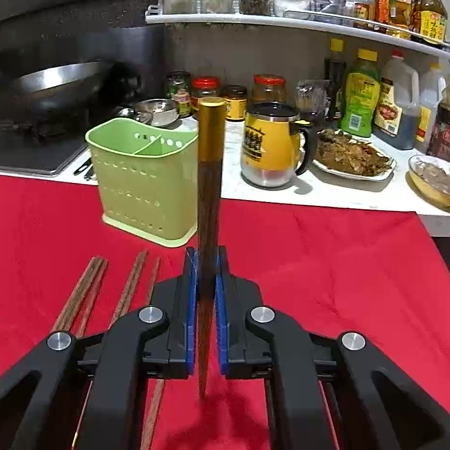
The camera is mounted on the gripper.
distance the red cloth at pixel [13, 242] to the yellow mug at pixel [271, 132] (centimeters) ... 43
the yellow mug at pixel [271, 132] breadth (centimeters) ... 12
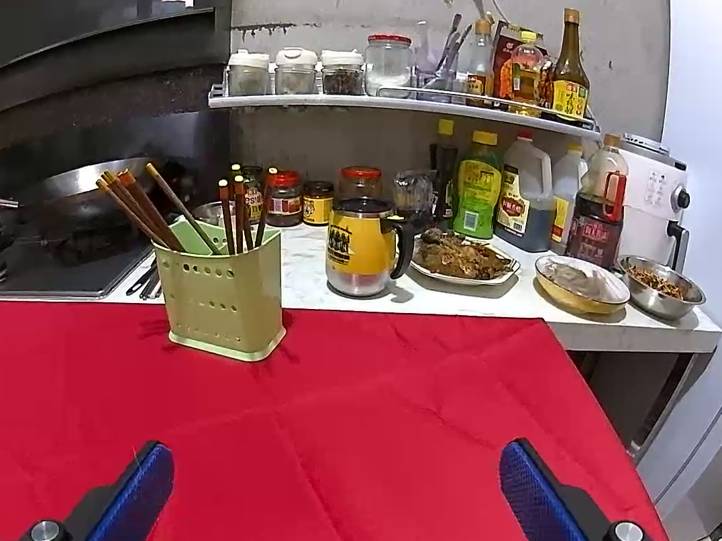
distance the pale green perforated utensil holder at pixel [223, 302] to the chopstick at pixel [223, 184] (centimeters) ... 16
